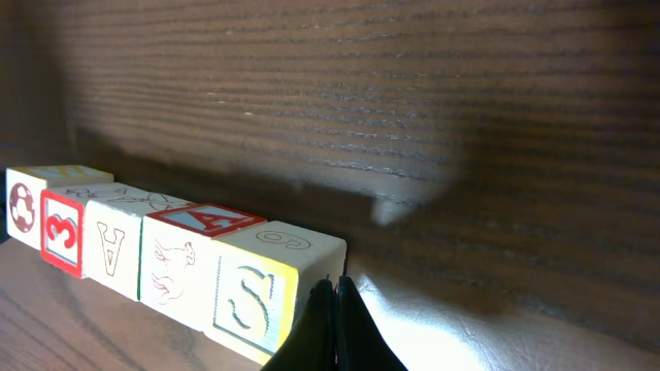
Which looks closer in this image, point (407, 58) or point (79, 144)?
point (407, 58)

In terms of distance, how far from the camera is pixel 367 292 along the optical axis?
0.111m

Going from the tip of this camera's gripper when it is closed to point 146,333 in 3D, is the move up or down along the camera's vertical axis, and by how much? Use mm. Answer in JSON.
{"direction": "down", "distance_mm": 37}

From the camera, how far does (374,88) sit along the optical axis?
104 millimetres

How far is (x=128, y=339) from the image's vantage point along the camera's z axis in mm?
165

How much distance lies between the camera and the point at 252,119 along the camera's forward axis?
12.3 centimetres

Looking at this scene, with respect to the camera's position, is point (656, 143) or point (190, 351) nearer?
point (656, 143)

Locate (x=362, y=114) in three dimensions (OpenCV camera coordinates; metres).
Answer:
(0.011, -0.022, 0.106)

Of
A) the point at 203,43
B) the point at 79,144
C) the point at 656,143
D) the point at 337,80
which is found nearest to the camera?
the point at 656,143

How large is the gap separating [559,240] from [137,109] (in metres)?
0.164

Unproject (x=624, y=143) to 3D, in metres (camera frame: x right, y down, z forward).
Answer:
(0.072, -0.010, 0.080)

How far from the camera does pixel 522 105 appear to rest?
8.8cm

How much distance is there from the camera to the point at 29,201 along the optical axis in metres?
0.133

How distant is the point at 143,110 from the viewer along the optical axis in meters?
0.146

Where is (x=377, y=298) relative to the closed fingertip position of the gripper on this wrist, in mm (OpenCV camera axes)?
(17, 3, 15)

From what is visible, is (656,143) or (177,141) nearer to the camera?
(656,143)

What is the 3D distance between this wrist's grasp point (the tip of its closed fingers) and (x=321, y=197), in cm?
3.6

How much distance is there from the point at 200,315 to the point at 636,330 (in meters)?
0.114

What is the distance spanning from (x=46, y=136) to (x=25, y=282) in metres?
0.095

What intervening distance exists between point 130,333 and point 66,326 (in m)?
0.056

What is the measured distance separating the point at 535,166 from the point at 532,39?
3.3 cm

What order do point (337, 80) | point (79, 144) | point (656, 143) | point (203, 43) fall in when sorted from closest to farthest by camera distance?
1. point (656, 143)
2. point (337, 80)
3. point (203, 43)
4. point (79, 144)

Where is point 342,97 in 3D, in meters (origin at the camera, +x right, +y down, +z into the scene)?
(0.005, -0.028, 0.109)

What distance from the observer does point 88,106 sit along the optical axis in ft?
0.529

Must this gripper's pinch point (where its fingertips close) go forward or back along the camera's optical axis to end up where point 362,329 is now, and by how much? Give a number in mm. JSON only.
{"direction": "back", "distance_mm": 29}

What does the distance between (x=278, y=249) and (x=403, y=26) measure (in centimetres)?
7.4

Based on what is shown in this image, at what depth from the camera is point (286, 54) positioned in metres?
0.115
